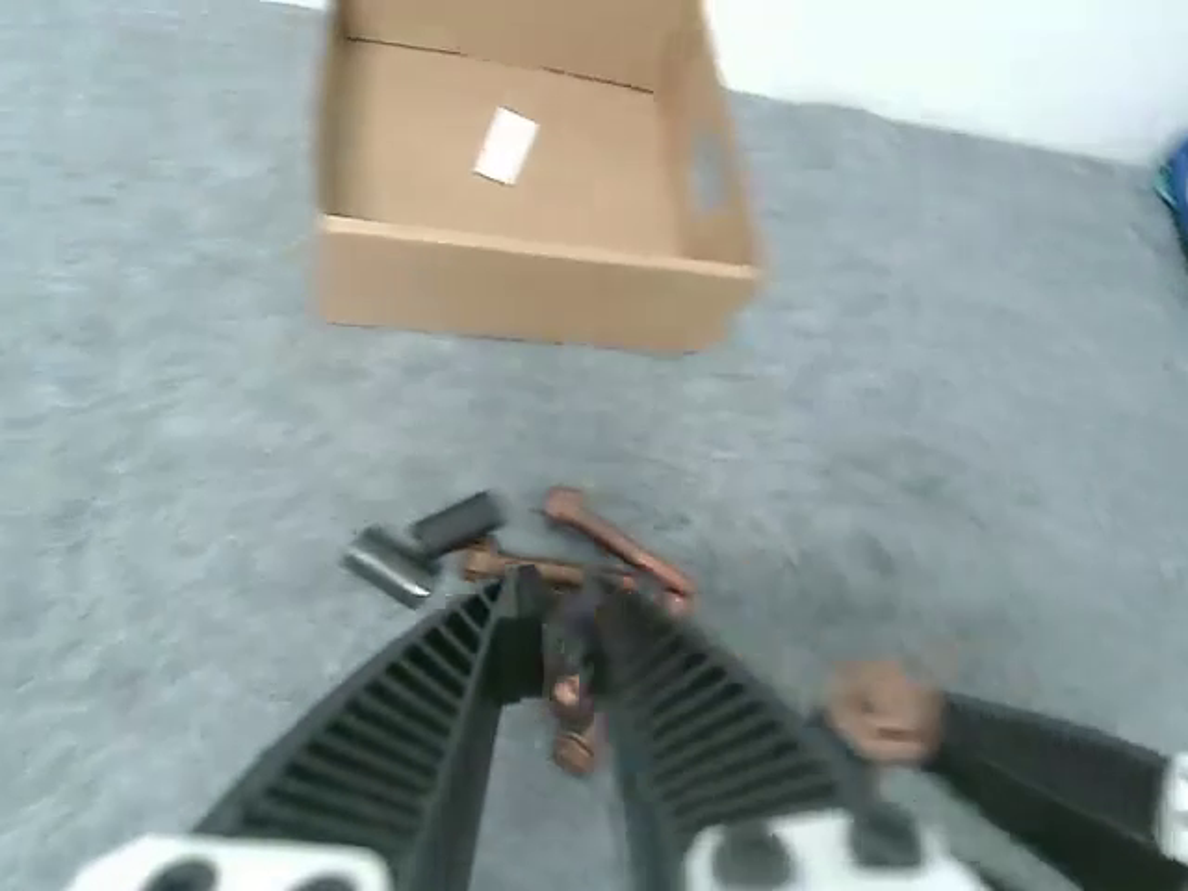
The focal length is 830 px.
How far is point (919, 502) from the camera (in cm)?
42.8
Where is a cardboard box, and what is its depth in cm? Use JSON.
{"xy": [607, 103], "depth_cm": 48.2}
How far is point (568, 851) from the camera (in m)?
0.313
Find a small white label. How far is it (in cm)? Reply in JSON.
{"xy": [509, 138], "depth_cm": 44.9}
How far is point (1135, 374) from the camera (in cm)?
51.8
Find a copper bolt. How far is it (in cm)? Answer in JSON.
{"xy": [567, 509], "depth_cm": 35.6}
